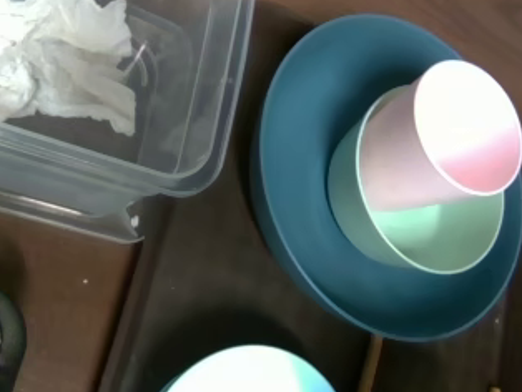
The true width of the pink cup at (443, 135) is 3 inches.
Comparing the pink cup at (443, 135) with the dark blue plate at (366, 53), the nearer to the camera is the pink cup.
Measured in 3D, the distance from the tissue at (19, 57) to the pale green bowl at (436, 238) is 11 inches.
Between the pale green bowl at (436, 238) and the tissue at (19, 57), the nearer to the camera turns out to be the tissue.
